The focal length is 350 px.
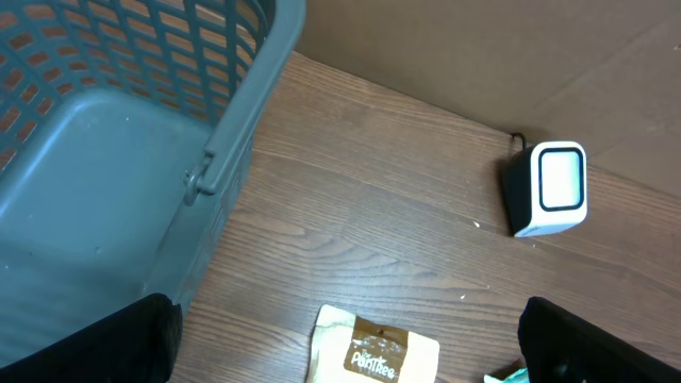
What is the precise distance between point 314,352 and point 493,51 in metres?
0.43

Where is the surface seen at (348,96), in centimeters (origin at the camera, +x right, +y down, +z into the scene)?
(0.9, -14.7, 52.6)

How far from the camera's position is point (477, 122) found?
55.8 cm

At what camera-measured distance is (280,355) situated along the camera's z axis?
0.40 m

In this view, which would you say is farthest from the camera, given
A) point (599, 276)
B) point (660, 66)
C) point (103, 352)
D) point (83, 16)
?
point (599, 276)

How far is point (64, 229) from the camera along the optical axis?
381 mm

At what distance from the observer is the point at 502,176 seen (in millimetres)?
529

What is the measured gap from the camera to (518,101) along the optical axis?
49.9 centimetres

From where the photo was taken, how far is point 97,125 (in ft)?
1.36

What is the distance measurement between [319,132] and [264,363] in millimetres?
306

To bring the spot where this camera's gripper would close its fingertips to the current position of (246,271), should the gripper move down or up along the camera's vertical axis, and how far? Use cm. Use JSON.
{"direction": "down", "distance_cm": 6.3}

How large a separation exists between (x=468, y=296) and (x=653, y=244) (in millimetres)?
349

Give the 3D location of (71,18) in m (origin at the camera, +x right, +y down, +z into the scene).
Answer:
(-0.249, -0.160, 0.314)

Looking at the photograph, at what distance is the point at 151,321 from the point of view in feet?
0.29

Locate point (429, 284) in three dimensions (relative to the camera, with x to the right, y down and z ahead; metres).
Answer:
(0.116, 0.123, 0.461)

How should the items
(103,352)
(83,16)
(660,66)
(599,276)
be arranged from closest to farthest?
1. (103,352)
2. (83,16)
3. (660,66)
4. (599,276)

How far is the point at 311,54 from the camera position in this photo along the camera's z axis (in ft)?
1.73

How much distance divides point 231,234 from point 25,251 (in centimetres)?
21.2

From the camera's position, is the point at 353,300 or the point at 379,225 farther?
the point at 379,225

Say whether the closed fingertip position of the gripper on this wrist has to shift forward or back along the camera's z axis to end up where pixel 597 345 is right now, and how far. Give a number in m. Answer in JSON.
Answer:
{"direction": "back", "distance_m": 0.028}

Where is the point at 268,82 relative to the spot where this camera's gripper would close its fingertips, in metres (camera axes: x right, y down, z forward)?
(-0.041, -0.096, 0.099)

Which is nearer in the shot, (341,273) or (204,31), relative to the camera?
(204,31)

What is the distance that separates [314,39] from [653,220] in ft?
2.05

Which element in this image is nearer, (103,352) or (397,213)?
(103,352)

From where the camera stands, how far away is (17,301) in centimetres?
35.3

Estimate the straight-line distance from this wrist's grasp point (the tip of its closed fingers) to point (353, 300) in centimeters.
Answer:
35.6

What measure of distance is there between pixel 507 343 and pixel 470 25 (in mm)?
410
